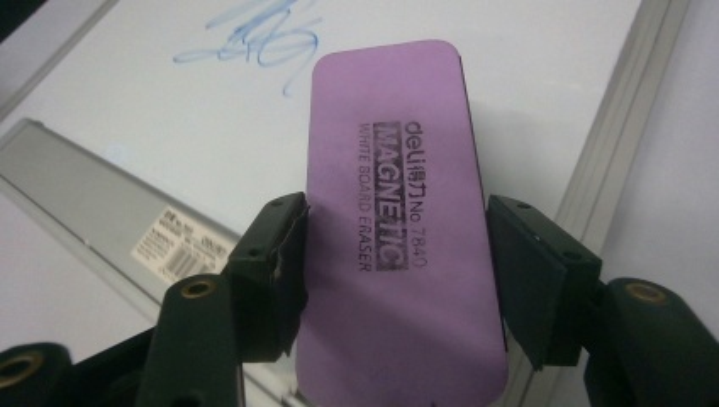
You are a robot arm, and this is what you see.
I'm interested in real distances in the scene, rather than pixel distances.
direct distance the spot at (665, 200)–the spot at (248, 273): 15 cm
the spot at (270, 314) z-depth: 7 cm
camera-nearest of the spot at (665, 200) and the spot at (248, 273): the spot at (248, 273)
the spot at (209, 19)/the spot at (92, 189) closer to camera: the spot at (92, 189)
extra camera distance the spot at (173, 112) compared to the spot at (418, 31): 4 cm
